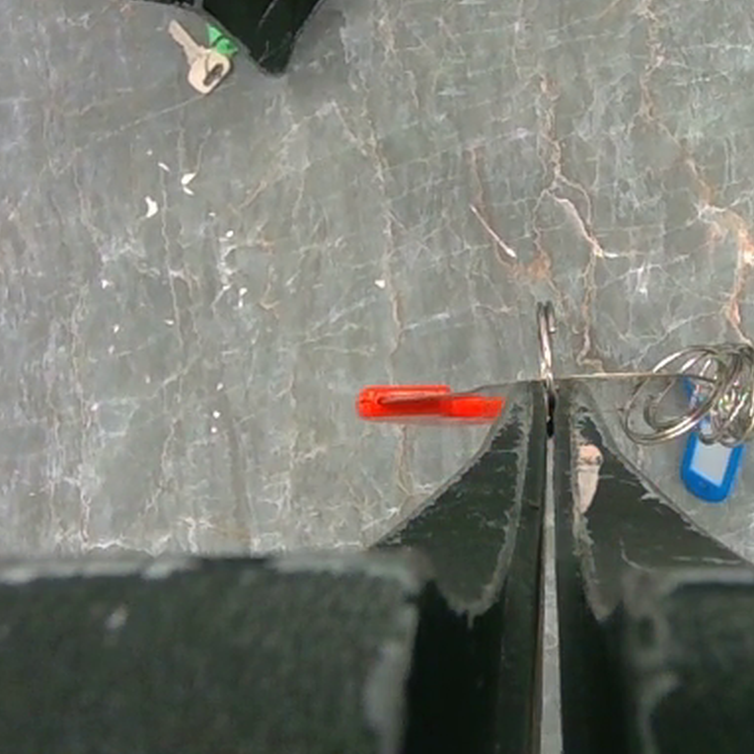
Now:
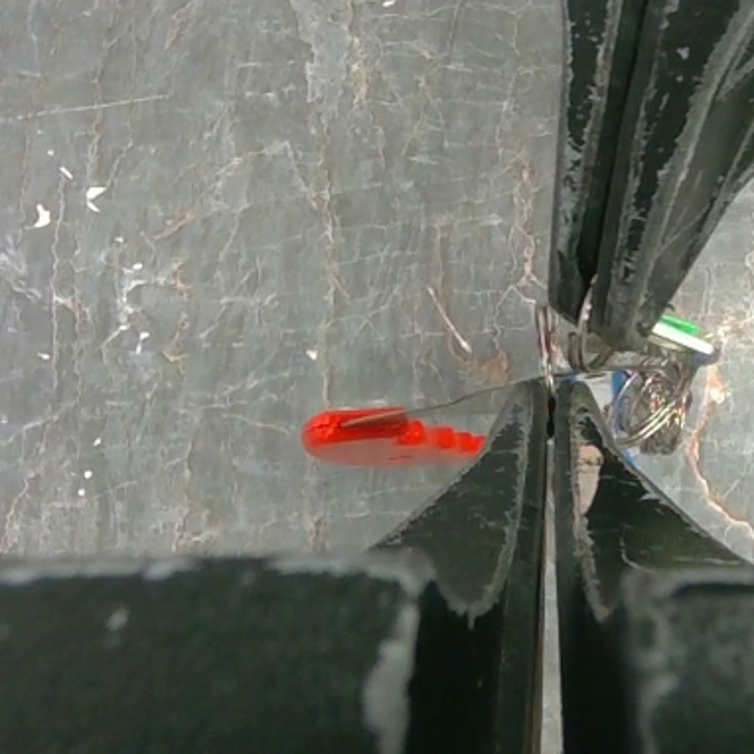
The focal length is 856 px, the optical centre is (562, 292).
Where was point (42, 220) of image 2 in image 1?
[151, 210]
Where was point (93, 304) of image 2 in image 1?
[200, 272]
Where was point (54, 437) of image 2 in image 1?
[186, 387]
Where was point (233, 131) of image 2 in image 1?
[289, 102]
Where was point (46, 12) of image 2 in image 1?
[128, 35]
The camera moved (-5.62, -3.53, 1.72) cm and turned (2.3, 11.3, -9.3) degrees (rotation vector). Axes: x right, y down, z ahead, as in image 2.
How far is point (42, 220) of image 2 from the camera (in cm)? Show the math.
Match in image 1: (151, 210)
Lens distortion: small
With the camera's turn undone = (151, 210) rotated by (-2.3, -11.3, 9.3) degrees = (-59, 149)
Disparity in x = -59 - 42 = -101 px
Pixels from centre = -59 - 562 = -621 px
Depth = (focal length * move right - pixels from centre * move ahead) / disparity = (856 * (-5.62) - (-621) * 1.72) / (-101) = (-4810.72 - (-1068.12)) / (-101) = -3742.6 / (-101) = 37.1 cm
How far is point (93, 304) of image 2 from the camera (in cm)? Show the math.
Match in image 1: (200, 272)
Lens distortion: small
With the camera's turn undone = (200, 272) rotated by (-2.3, -11.3, 9.3) degrees = (-12, 227)
Disparity in x = -12 - 93 = -105 px
Pixels from centre = -12 - 562 = -574 px
Depth = (focal length * move right - pixels from centre * move ahead) / disparity = (856 * (-5.62) - (-574) * 1.72) / (-105) = (-4810.72 - (-987.28)) / (-105) = -3823.44 / (-105) = 36.4 cm
